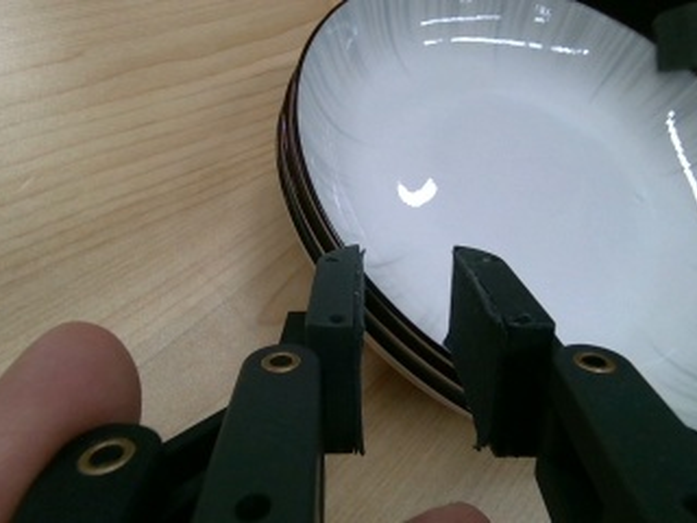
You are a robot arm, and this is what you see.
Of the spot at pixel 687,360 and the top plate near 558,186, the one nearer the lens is the spot at pixel 687,360.
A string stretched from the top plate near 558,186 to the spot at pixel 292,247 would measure 113 mm.
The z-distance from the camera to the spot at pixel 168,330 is 136 mm.
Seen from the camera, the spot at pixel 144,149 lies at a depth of 168 mm.
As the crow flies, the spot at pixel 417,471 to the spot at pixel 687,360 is 96 mm.
